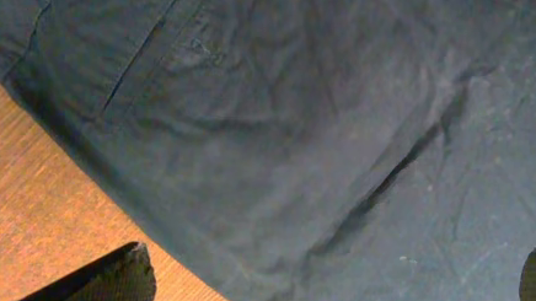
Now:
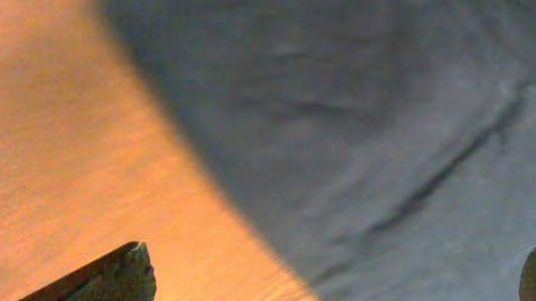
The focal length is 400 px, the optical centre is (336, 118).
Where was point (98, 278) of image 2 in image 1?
on the gripper
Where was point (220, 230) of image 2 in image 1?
hidden
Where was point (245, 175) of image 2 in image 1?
[160, 207]
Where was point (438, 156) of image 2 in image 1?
[377, 164]
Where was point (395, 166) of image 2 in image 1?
[329, 180]
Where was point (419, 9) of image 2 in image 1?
out of view
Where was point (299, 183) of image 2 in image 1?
[222, 211]
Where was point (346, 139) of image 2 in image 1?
[269, 156]
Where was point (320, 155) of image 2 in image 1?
[242, 177]
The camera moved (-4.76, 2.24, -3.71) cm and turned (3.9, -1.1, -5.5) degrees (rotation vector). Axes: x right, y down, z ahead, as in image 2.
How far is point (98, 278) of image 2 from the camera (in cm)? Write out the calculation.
Same point in image 1: it moves with the camera, so can't triangulate
Estimated depth ≈ 7.4 cm
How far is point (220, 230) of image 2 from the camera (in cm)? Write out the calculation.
Same point in image 1: hidden, so can't triangulate
Estimated depth ≈ 29.7 cm
